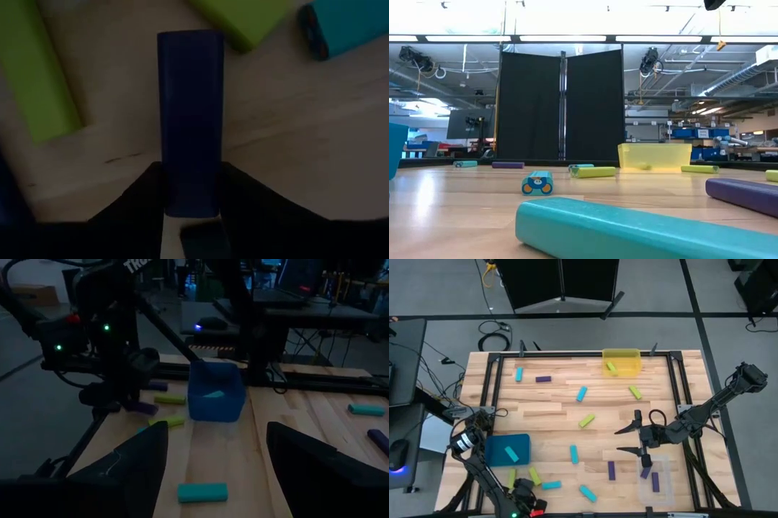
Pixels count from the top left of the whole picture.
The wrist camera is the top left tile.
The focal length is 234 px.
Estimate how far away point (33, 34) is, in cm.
11.8
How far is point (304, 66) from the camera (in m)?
0.116
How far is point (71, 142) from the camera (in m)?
0.139
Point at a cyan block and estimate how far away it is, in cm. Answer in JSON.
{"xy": [348, 29], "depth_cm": 9.7}
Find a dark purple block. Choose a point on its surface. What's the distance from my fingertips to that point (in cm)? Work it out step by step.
Where the fingertips would meet: at (190, 172), depth ≈ 11.0 cm
Dark purple block: at (188, 114), depth ≈ 8.9 cm
Ahead = object depth - fingertip depth = 8.9 - 11.0 = -2.1 cm
Right of the fingertips ≈ -0.3 cm
Down from the fingertips ≈ -2.5 cm
Total distance = √(ahead² + right² + down²) = √((-2.1)² + (-0.3)² + (-2.5)²) = 3.3 cm
